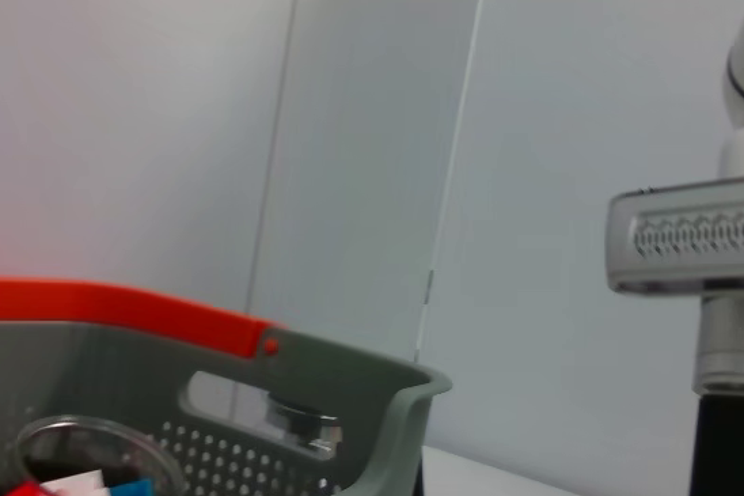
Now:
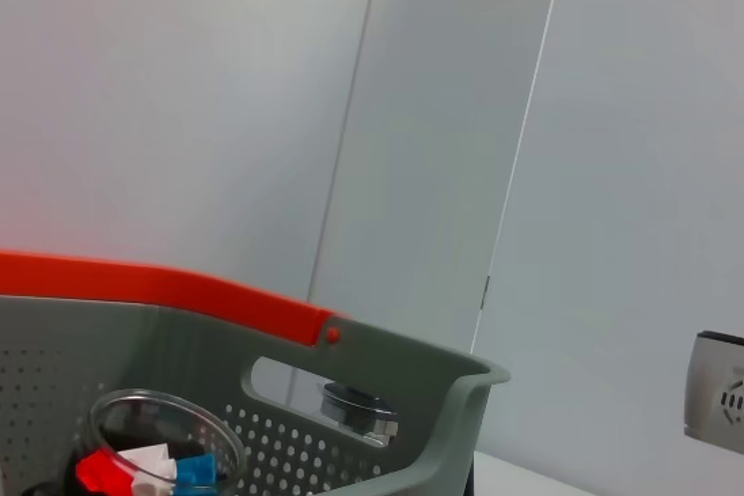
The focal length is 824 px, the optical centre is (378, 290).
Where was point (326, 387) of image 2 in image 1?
[269, 396]
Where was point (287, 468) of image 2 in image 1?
[230, 484]
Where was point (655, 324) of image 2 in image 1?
[594, 313]
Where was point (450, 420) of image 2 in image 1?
[392, 435]
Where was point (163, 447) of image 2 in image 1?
[95, 475]
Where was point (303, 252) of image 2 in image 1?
[240, 257]
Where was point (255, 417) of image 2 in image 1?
[195, 434]
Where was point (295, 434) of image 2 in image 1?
[237, 449]
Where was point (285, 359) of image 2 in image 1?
[224, 372]
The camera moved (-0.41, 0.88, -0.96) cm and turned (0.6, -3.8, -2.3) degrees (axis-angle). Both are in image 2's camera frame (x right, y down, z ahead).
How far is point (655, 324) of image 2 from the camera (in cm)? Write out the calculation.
Same point in image 1: (594, 313)
Lens distortion: small
Corrected for the turn = (594, 313) rotated by (-0.6, 3.8, 2.3) degrees = (652, 332)
Disparity in y = 332 - 324 = 8 px, too small to triangulate
Depth ~ 90.1 cm
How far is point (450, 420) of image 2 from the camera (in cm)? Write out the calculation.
Same point in image 1: (392, 435)
Lens distortion: small
Corrected for the turn = (392, 435) rotated by (-0.6, 3.8, 2.3) degrees = (441, 446)
Disparity in y = 446 - 420 = 26 px
Pixels from centre = 446 - 290 = 156 px
Depth = (focal length * move down - pixels from centre * move ahead) / disparity = (824 * 0.88 - 156 * (-0.96)) / 26 = (725.12 - (-149.76)) / 26 = 874.88 / 26 = 33.6 cm
